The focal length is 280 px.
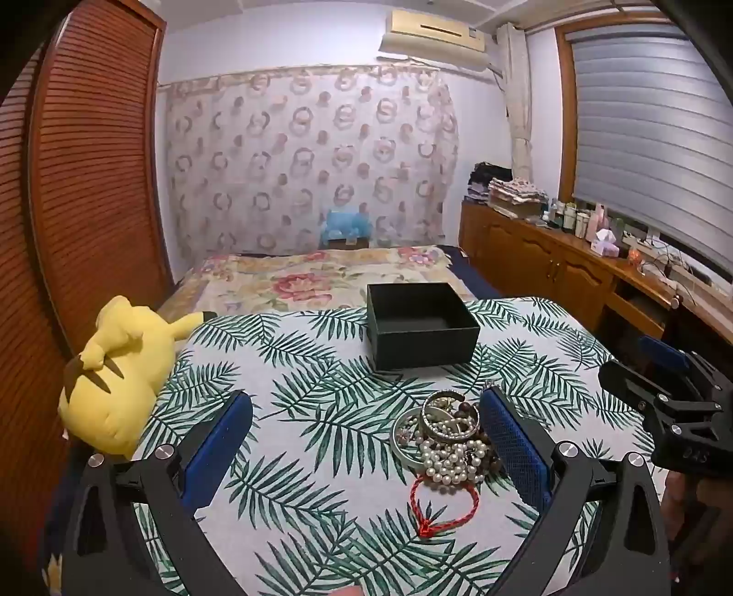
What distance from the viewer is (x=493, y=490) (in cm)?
19.8

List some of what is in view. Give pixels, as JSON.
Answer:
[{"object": "red cord bracelet", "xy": [424, 504]}, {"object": "stiff metal bangle", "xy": [451, 420]}]

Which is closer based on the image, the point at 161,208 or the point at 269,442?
the point at 269,442

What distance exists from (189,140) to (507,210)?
2401mm

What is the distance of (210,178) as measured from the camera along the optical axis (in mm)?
1735

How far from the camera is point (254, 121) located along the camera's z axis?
160.7 cm

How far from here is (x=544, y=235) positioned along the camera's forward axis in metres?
1.342

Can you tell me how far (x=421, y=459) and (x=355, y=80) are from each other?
2323 millimetres

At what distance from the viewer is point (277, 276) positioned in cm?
130.1

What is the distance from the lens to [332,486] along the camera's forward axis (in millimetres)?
211

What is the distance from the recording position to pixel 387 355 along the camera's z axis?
33.0cm

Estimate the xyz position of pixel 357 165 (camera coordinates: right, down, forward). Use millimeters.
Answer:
(-68, -1120, 1948)

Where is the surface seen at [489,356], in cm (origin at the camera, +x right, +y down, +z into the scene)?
(16.9, 6.2, 36.1)

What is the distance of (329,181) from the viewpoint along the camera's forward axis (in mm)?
1975

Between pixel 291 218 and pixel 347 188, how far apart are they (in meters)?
0.492

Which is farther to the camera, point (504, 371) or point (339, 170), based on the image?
point (339, 170)

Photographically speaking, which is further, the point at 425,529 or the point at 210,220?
the point at 210,220

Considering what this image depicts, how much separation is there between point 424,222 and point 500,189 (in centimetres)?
72.5
